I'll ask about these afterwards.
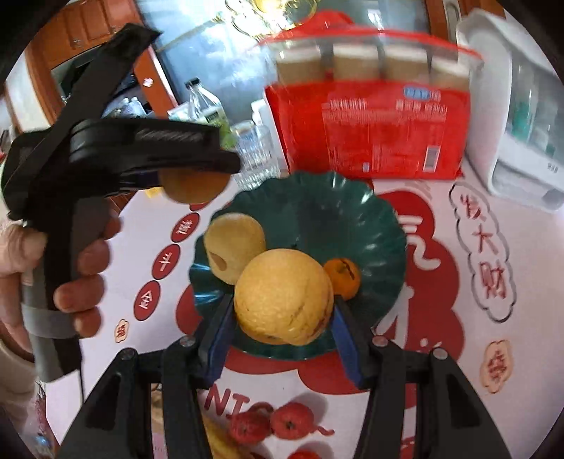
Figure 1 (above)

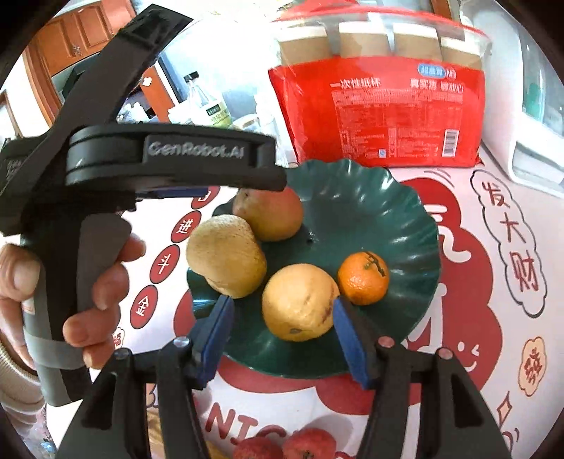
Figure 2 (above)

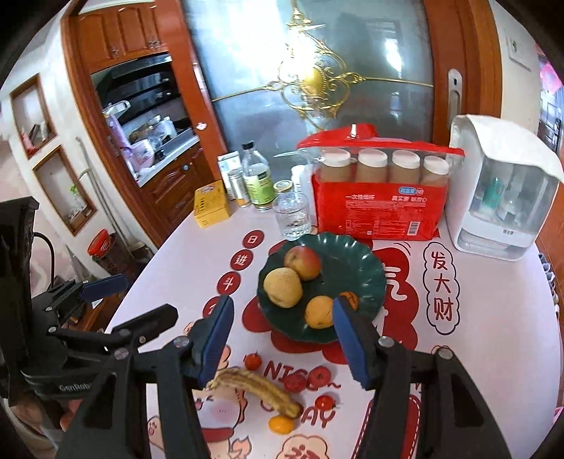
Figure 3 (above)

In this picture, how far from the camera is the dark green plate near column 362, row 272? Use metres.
0.389
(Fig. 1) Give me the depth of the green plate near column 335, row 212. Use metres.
0.256
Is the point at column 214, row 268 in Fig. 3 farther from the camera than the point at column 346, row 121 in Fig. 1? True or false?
true
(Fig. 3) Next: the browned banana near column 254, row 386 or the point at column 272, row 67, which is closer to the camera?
browned banana near column 254, row 386
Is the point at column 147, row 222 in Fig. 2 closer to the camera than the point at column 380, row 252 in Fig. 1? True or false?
false
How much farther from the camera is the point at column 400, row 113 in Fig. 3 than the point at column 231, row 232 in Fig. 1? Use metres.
0.200
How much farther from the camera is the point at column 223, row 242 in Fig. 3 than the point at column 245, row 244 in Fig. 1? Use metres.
0.359
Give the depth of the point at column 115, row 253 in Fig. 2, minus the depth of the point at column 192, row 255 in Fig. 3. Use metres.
-0.455
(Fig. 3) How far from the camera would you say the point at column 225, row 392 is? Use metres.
0.287
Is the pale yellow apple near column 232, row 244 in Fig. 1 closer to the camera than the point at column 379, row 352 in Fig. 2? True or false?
false
